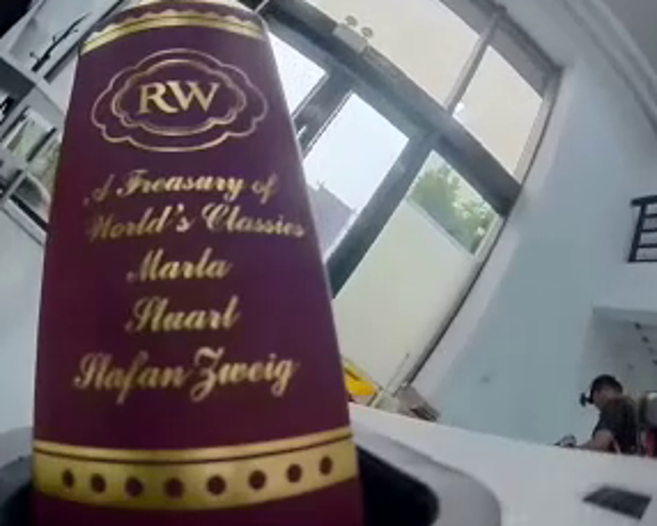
Operator: Please tell me the depth of the point at 187,205 as seen from the camera.
Robot: 61 mm.
Operator: Can you tell how far the point at 233,315 is from the camera?
Robot: 63 mm.
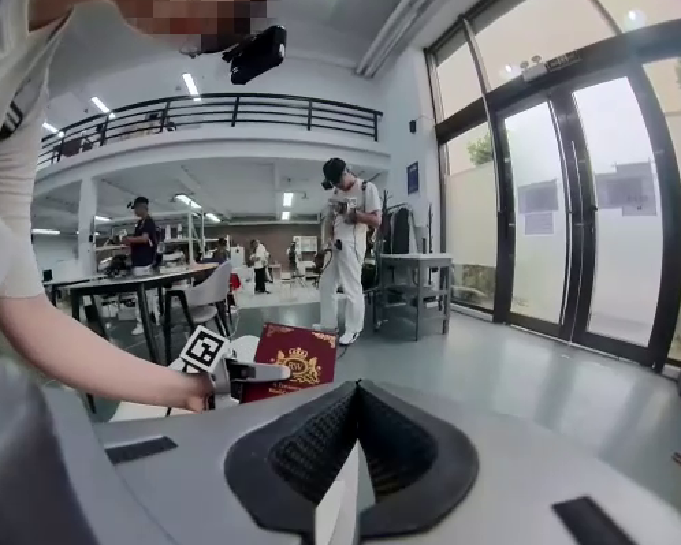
Operator: Please tell me the depth of the point at 326,129 as seen from the camera.
Robot: 3291 mm.
Operator: Can you tell how far the point at 253,228 is from the camera?
Robot: 5562 mm.
